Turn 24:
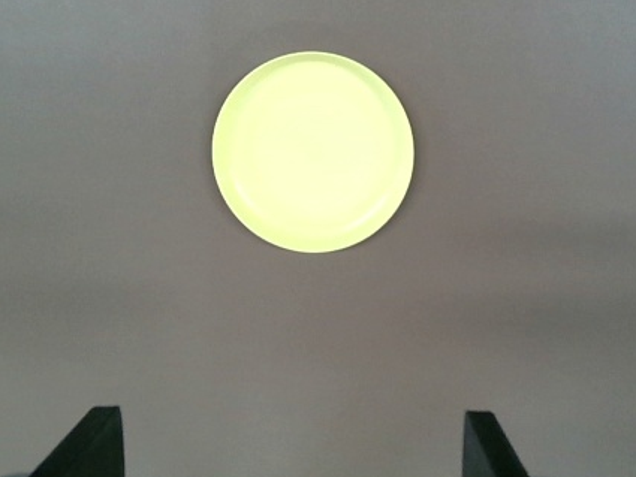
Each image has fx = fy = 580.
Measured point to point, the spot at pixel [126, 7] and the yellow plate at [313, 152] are 21.5cm apart.
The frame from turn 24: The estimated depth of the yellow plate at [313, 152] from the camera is 54.4cm.
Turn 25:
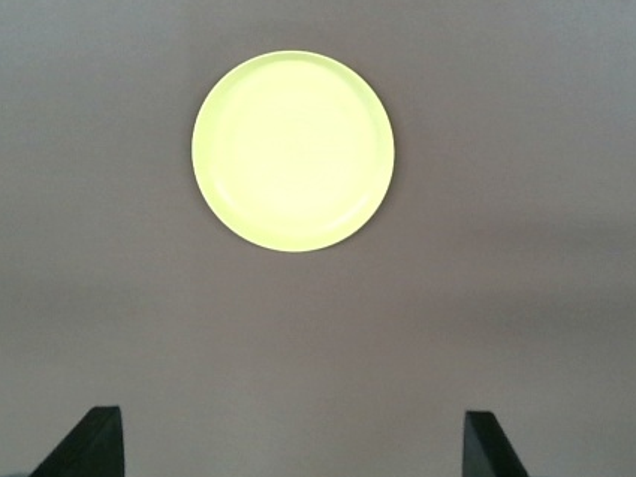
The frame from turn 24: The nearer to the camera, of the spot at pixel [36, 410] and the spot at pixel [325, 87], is the spot at pixel [325, 87].
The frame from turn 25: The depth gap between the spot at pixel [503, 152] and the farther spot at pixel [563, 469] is 8.9cm.
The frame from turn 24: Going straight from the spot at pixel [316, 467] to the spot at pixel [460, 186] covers 34.2cm.
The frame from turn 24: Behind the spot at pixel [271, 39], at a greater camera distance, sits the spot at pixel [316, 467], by 11.7cm.
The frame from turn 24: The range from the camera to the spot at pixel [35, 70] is 54.2cm.
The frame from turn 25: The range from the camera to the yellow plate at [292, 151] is 54.4cm.
